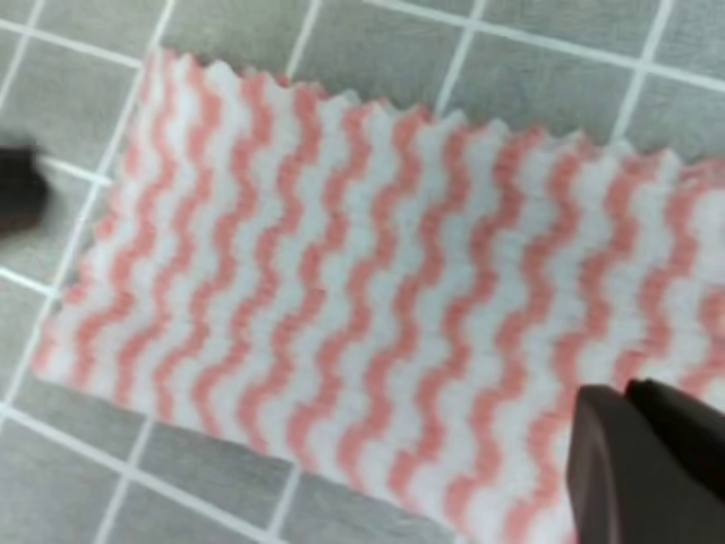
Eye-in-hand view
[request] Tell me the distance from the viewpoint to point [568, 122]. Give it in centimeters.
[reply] Roughly 18.4 centimeters
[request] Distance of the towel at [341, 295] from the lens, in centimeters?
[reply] Roughly 18.6 centimeters
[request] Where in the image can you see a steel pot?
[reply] Not in the image
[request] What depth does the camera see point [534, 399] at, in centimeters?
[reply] Roughly 17.0 centimeters
